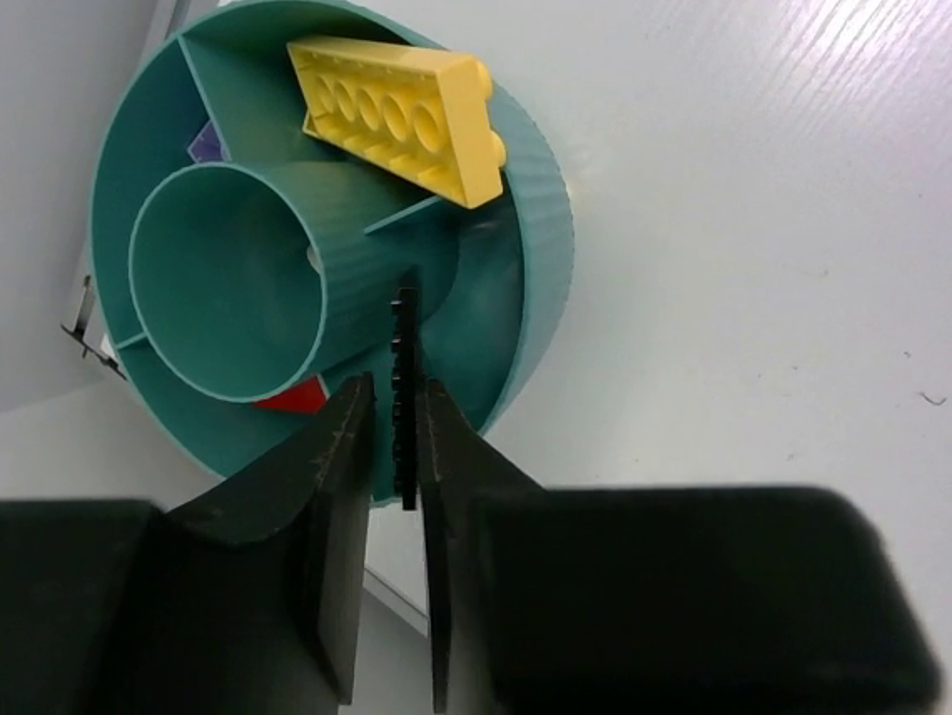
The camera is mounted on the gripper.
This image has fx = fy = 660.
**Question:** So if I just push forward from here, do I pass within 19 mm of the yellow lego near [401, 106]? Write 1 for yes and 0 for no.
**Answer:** 0

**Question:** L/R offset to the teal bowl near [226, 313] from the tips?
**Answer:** 55 mm to the left

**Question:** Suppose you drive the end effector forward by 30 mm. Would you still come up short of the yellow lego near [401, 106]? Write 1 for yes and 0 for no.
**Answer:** 1

